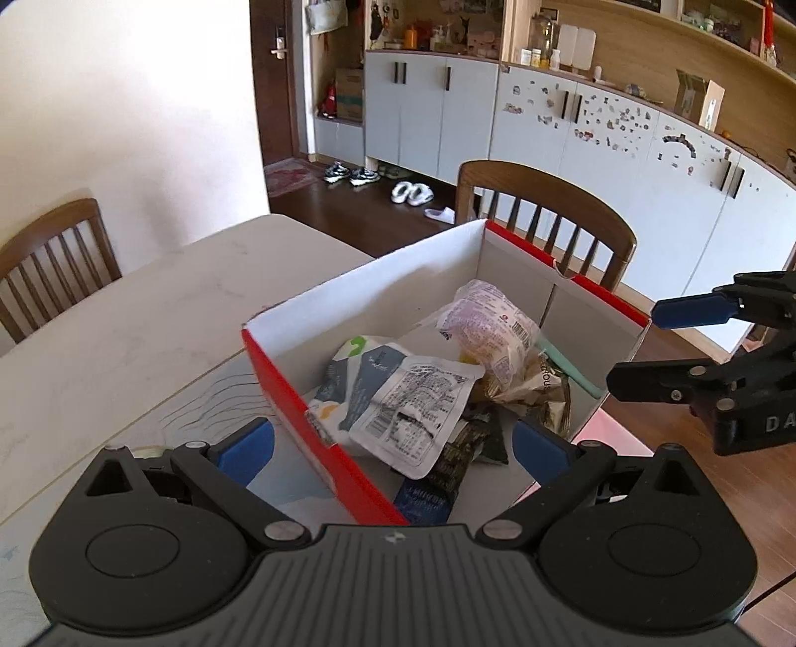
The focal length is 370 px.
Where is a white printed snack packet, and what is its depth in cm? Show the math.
Position in the image: (487, 326)
Opposite edges: (451, 302), (528, 359)
Apparent size = √((528 - 451)² + (359 - 302)²) = 96 px
True size ≈ 8.3 cm
Distance from the camera = focal length × true size / apparent size = 370 × 8.3 / 96 = 32.0 cm
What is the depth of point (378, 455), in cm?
25.5
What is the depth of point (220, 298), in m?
0.449
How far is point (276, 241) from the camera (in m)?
0.546
